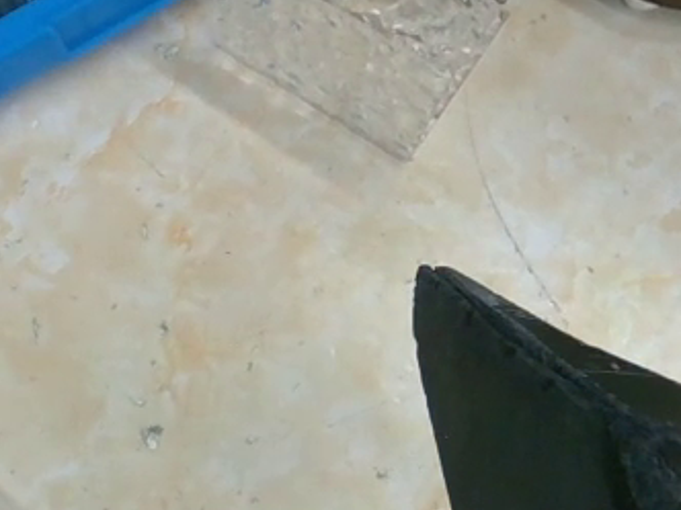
Tell me which of the spot at pixel <415, 76> and the spot at pixel <48, 101> sits nearer to the lens.
The spot at pixel <415, 76>

If you measured straight from the spot at pixel <415, 76> to the spot at pixel <325, 68> with a ruler, what would you get?
Around 46 mm

Relative to the camera, is the spot at pixel <675, 64> farther off than the spot at pixel <325, 68>? Return a boolean.
True

